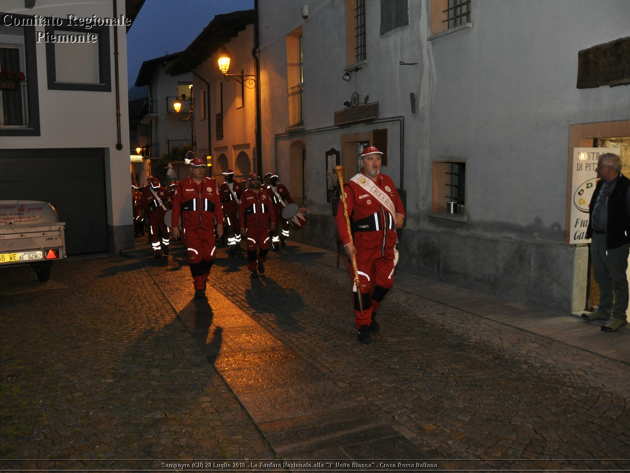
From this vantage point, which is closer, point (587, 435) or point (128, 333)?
point (587, 435)

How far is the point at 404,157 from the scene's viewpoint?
11705 mm

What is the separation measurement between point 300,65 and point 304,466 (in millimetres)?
15171

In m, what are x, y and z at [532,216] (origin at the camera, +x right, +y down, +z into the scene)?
(3.10, -0.28, 8.48)

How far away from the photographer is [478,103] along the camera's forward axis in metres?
9.48

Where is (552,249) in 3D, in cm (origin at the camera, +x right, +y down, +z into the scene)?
(321, 18, 802)

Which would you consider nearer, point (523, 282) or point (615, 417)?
point (615, 417)

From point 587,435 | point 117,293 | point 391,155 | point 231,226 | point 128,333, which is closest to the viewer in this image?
point 587,435

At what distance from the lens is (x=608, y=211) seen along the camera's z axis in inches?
276

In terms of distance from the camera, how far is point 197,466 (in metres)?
3.99

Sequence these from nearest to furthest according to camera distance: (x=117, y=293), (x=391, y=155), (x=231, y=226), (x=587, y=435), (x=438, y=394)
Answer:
(x=587, y=435) < (x=438, y=394) < (x=117, y=293) < (x=391, y=155) < (x=231, y=226)

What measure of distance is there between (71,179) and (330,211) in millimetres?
6782

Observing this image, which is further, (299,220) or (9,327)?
(299,220)

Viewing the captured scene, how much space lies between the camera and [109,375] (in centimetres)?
579

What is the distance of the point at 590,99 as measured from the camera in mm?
7450

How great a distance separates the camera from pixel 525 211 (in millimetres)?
8620

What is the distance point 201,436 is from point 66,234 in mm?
12067

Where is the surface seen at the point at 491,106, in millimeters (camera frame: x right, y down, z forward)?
(2737, -2017, 9174)

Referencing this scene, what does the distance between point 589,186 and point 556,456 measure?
14.9 ft

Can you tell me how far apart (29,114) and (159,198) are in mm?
4024

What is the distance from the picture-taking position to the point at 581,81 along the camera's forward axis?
7.49 meters

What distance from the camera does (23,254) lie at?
10471 millimetres

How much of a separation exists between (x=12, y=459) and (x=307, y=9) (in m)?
14.3
